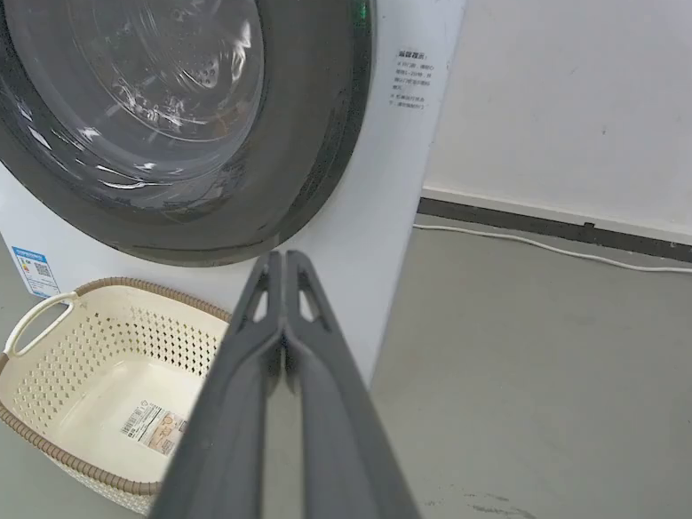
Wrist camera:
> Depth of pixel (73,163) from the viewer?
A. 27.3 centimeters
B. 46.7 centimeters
B. 46.7 centimeters
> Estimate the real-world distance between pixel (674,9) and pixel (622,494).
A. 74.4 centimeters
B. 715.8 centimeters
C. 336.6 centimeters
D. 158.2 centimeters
A. 74.4 centimeters
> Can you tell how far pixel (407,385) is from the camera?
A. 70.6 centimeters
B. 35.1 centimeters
A. 70.6 centimeters
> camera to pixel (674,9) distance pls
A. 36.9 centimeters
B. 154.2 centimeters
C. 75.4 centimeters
C. 75.4 centimeters
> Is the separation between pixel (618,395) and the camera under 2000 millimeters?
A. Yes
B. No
A. Yes
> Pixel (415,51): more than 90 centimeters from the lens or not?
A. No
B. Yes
A. No
